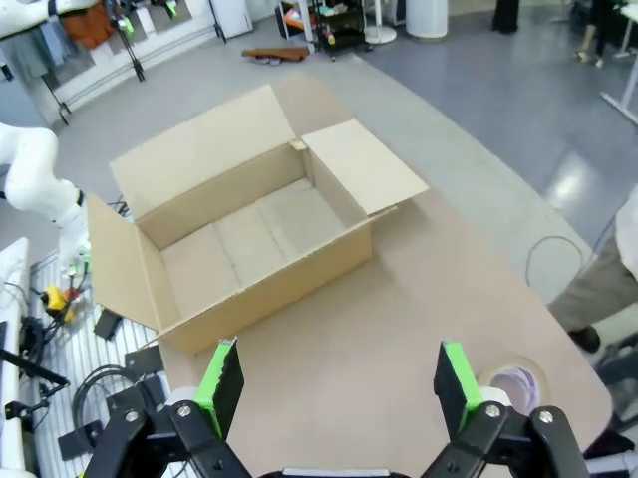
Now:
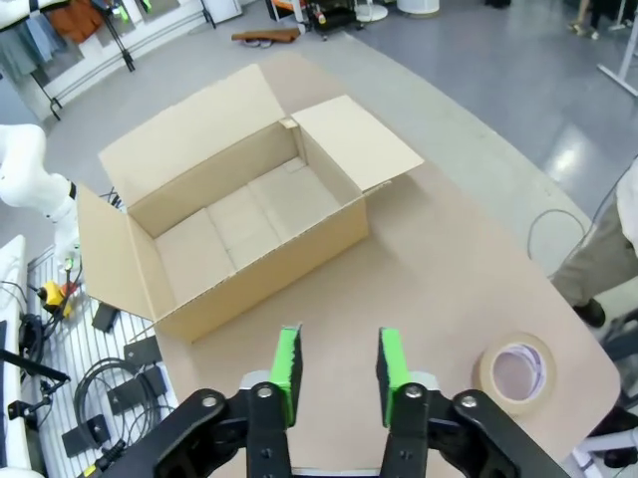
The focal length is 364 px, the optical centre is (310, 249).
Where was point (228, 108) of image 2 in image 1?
[240, 126]
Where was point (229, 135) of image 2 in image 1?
[240, 154]
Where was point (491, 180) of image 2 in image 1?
[493, 206]
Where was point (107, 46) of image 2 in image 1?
[118, 54]
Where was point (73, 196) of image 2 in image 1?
[80, 203]
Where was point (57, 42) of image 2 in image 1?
[69, 47]
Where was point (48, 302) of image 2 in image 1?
[50, 306]
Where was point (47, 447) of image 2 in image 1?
[42, 450]
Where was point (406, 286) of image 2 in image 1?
[406, 308]
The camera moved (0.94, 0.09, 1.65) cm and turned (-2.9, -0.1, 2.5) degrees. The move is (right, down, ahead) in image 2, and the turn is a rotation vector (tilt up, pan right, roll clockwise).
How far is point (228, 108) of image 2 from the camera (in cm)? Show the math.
In image 1: (240, 126)
Lens distortion: too large to triangulate
Depth by eye ≈ 63.0 cm
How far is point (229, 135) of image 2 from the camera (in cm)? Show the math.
In image 1: (240, 154)
Lens distortion: small
Corrected for the turn = (240, 154) rotated by (2.9, 0.1, -2.5) degrees = (235, 137)
Shift in x = 235 − 229 = 6 px, too small to triangulate
Depth by eye ≈ 64.7 cm
